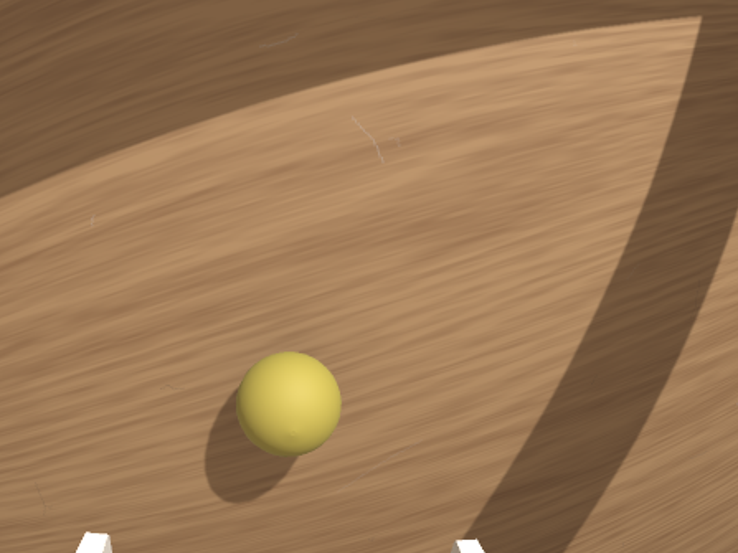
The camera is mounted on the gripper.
Which is farther from the spot the photo was taken from, the point at column 426, row 439 or the ball at column 288, row 403?
the point at column 426, row 439

Tell me the distance from the viewpoint to the point at column 156, row 198. [mm]
210 millimeters

Need depth of the point at column 727, row 354 from the camera. [mm]
304 millimeters

Calculate the distance from the ball at column 288, row 403 to the point at column 156, row 198. [mm]
94 millimeters

Is the camera closer to the point at column 644, row 471 than to the point at column 266, row 85? Reply YES or NO.
NO

Range to the point at column 37, row 420? [mm]
227 millimeters

Estimate the distance that separates the point at column 644, row 471 and the point at column 266, row 85. [mm]
306 millimeters

How far off is the point at column 463, row 218 from whoever took this picture? [mm]
240 millimeters

